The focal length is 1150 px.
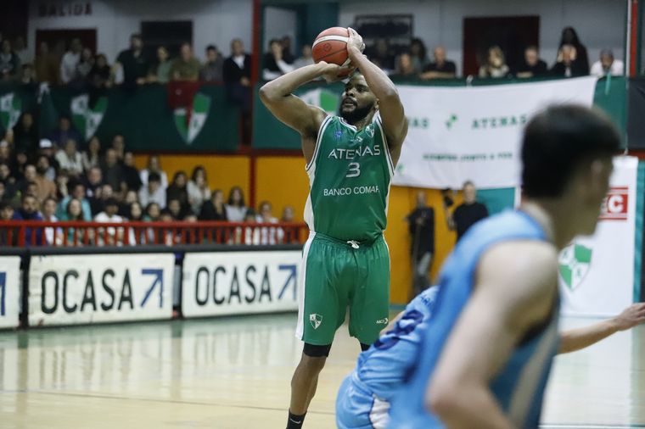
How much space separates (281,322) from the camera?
15672 millimetres

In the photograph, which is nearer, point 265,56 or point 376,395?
point 376,395

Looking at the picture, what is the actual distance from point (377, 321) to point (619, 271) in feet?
38.0

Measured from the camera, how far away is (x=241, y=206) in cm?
1881

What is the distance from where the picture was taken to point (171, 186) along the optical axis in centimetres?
1884

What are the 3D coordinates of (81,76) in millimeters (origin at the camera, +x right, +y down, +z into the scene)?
(-4606, -2640, 22031)

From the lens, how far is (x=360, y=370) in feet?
13.2

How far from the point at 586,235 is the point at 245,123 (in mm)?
18670

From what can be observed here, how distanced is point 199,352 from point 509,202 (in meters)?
7.55

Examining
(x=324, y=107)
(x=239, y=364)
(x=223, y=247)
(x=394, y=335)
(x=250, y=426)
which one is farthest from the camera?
(x=324, y=107)

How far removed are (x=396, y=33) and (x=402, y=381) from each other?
1927cm

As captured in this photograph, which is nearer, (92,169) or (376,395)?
(376,395)

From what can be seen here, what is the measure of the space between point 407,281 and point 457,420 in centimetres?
1694

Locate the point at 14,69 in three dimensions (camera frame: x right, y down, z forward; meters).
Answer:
(-6.04, -2.83, 22.55)

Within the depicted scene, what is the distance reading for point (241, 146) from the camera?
21.0m

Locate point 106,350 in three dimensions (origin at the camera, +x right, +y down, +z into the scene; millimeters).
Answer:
(-2278, 1437, 12141)

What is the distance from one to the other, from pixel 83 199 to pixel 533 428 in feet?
47.6

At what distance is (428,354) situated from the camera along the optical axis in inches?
101

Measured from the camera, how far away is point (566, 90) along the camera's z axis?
1767 cm

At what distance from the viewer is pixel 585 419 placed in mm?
8398

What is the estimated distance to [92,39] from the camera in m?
24.9

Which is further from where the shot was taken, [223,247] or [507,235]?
[223,247]

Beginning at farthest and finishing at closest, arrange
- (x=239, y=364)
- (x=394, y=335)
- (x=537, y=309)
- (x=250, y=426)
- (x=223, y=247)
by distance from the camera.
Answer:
(x=223, y=247) → (x=239, y=364) → (x=250, y=426) → (x=394, y=335) → (x=537, y=309)
